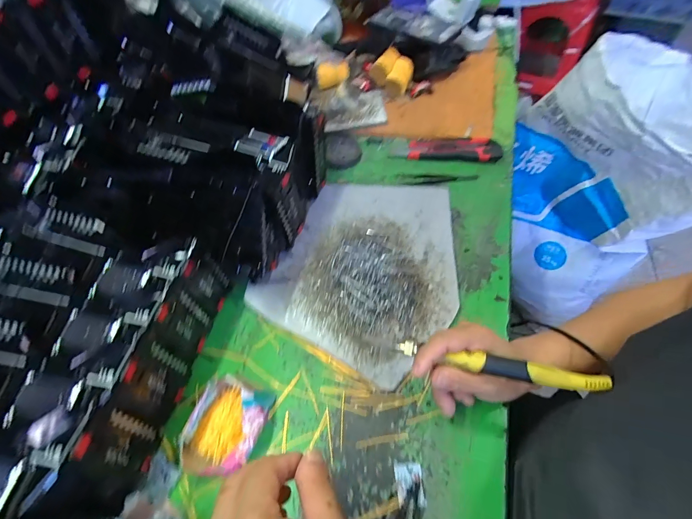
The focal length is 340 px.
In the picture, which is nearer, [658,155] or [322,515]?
[322,515]

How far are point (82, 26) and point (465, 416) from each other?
633 mm

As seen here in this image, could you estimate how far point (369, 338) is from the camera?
0.333 meters

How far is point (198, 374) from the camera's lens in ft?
1.254

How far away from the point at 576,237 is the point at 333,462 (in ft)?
2.918

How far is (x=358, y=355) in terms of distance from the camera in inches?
14.57

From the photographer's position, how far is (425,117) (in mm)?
589

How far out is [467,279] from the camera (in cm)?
42.5

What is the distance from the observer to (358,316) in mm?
392

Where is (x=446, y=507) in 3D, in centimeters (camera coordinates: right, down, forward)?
(8.9, 22.1, 30.4)

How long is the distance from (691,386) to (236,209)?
0.435 m

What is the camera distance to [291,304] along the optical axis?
410 mm

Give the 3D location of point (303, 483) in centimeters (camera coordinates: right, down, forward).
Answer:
(-2.6, 13.5, 20.6)

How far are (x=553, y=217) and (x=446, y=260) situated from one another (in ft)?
2.135

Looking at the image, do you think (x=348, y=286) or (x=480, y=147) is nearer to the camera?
(x=348, y=286)

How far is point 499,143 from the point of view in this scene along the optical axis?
1.739 ft

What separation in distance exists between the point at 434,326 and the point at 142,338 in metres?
0.287

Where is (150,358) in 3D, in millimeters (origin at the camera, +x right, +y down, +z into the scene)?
(-171, 87, 299)

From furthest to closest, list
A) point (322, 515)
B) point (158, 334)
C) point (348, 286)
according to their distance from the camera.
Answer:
1. point (348, 286)
2. point (158, 334)
3. point (322, 515)

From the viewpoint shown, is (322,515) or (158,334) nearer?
(322,515)

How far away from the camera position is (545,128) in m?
0.755

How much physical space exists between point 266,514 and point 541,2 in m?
2.021

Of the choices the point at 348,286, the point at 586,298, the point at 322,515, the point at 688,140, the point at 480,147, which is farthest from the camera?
the point at 586,298
